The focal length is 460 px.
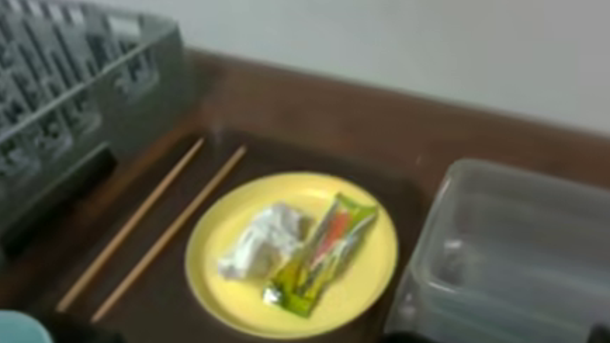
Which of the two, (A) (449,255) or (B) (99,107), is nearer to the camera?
(A) (449,255)

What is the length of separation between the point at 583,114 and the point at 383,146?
246 mm

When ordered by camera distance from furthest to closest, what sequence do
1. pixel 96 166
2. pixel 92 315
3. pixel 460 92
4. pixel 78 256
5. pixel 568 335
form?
pixel 460 92 > pixel 96 166 > pixel 78 256 > pixel 92 315 > pixel 568 335

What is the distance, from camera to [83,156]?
49.9 cm

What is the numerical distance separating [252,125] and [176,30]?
14.6 cm

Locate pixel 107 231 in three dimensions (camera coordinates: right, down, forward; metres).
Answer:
(-0.191, 0.059, 0.461)

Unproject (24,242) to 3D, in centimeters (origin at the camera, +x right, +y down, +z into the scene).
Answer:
(-26.6, 6.9, 45.6)

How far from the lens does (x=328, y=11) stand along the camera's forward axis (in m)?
0.61

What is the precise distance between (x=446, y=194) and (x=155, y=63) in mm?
394

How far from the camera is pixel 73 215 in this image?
0.48 m

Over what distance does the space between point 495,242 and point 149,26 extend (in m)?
0.49

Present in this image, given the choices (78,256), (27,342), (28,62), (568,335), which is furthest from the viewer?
(28,62)

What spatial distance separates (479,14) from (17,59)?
0.63 metres

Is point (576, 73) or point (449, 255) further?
point (576, 73)

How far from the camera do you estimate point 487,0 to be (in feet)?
1.65

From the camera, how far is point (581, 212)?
33.3cm

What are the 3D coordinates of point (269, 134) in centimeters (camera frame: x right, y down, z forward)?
(-4.2, -4.5, 57.0)

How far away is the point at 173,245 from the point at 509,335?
0.30 meters

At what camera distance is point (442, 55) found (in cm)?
56.6

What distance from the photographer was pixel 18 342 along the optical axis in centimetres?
32.9

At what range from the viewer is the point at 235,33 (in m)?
0.70

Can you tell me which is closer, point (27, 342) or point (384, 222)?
point (27, 342)

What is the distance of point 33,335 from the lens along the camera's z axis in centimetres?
32.8
